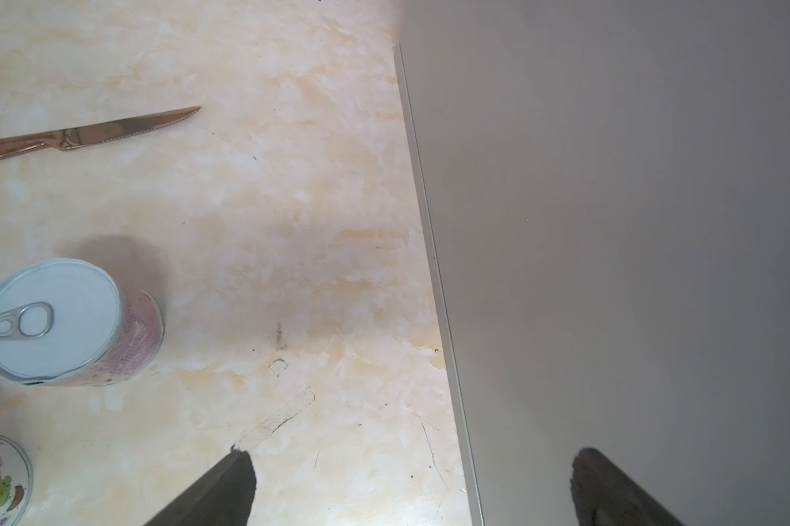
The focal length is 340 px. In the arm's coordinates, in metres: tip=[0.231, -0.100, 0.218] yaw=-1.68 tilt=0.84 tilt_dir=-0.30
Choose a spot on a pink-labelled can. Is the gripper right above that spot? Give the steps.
Pink-labelled can: at (69, 329)
Where the gripper would land: (356, 434)
Offset right in the picture: about -0.186 m
Offset up in the picture: about 0.063 m
Picture right, in the arm's axes = (cos(yaw), sin(yaw)) = (cos(-1.68), sin(-1.68)) = (-0.109, -0.994)
Picture up, in the arm's axes = (-sin(yaw), cos(yaw)) = (0.994, -0.109)
Move = offset right * picture right + offset up * picture up = -0.186 * (-0.109, -0.994) + 0.063 * (0.994, -0.109) = (0.083, 0.178) m
Goal = tip + move = (0.231, -0.100) + (0.083, 0.178) = (0.314, 0.078) m
Length of the move = sqrt(0.083^2 + 0.178^2) = 0.196 m
Lined up (within 0.02 m)? 0.196 >= 0.02, so no
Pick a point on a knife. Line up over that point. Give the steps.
Knife: at (65, 139)
Where the gripper would land: (356, 434)
Offset right in the picture: about -0.268 m
Offset up in the picture: about 0.231 m
Picture right, in the arm's axes = (cos(yaw), sin(yaw)) = (cos(-1.68), sin(-1.68)) = (-0.109, -0.994)
Picture up, in the arm's axes = (-sin(yaw), cos(yaw)) = (0.994, -0.109)
Move = offset right * picture right + offset up * picture up = -0.268 * (-0.109, -0.994) + 0.231 * (0.994, -0.109) = (0.259, 0.241) m
Goal = tip + move = (0.231, -0.100) + (0.259, 0.241) = (0.490, 0.141) m
Length of the move = sqrt(0.259^2 + 0.241^2) = 0.354 m
Already lined up (within 0.02 m)? 0.354 >= 0.02, so no
